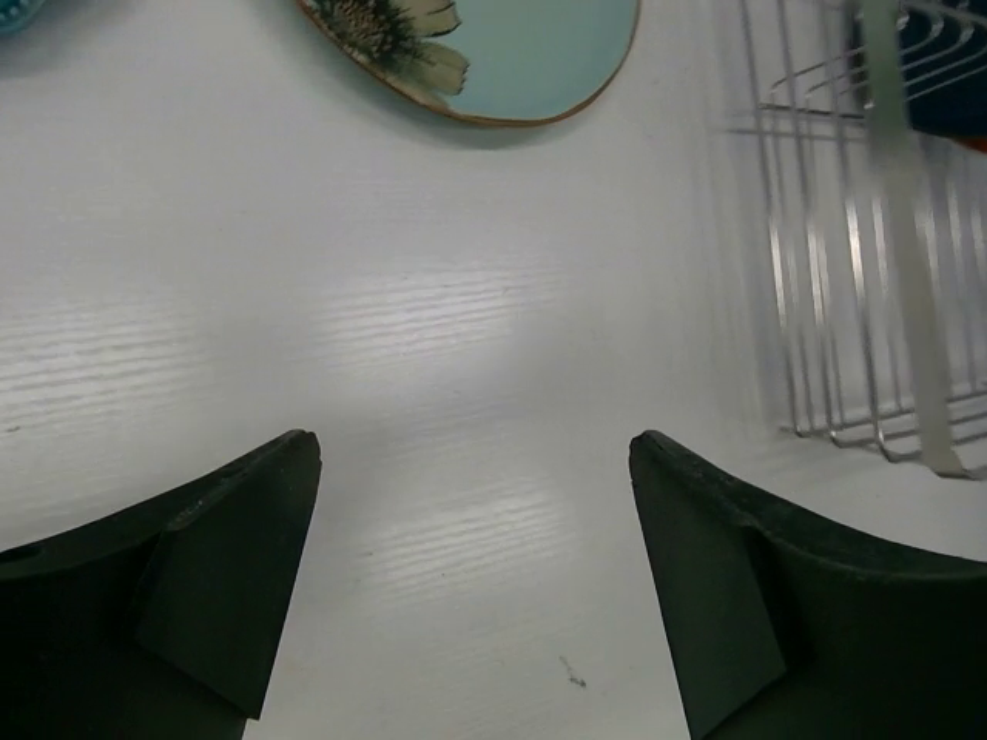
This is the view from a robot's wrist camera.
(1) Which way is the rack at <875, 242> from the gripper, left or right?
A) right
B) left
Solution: A
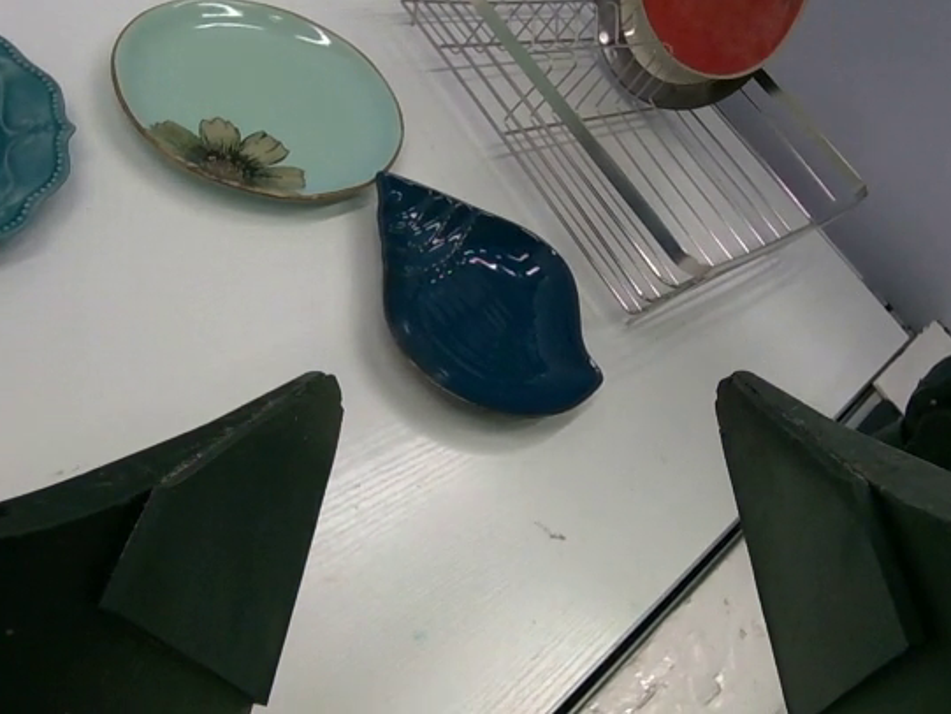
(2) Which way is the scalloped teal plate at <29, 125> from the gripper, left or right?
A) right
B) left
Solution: B
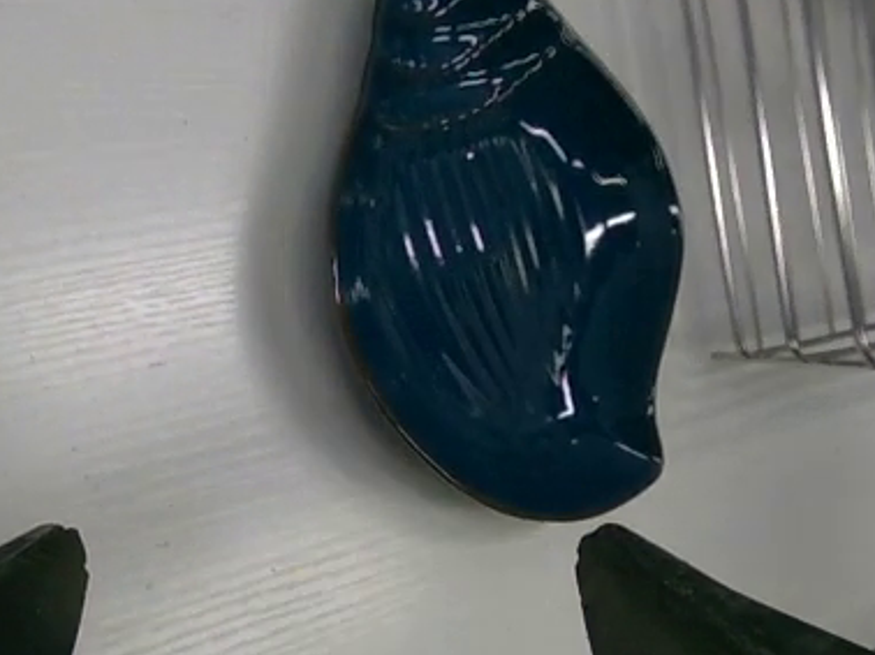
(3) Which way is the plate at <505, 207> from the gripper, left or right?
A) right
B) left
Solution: A
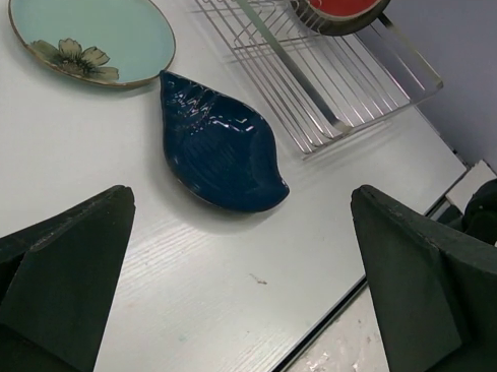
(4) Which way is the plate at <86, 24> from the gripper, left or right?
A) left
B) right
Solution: A
